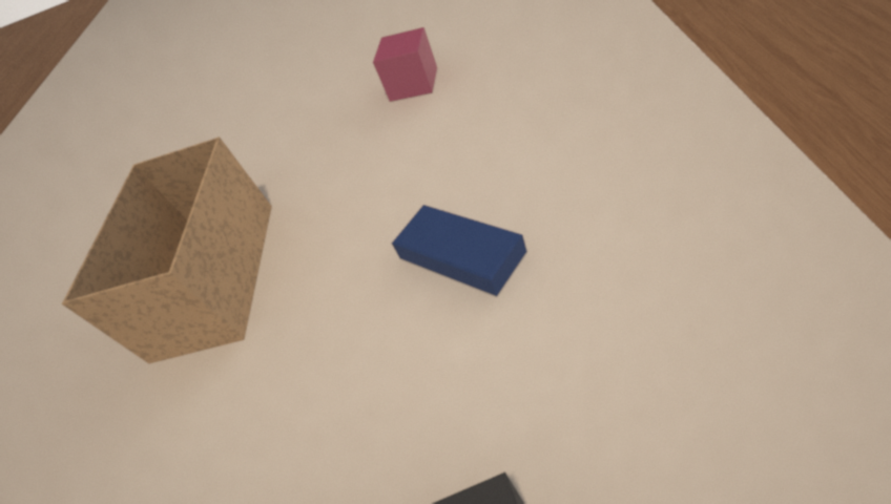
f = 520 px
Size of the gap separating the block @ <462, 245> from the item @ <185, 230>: 10.6 centimetres
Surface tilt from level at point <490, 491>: 0 deg
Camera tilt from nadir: 44 deg
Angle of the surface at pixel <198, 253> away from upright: 0 deg
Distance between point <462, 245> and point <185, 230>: 16.1 centimetres
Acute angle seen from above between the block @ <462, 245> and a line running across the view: 35 deg
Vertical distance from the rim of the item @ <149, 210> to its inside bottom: 6.8 centimetres
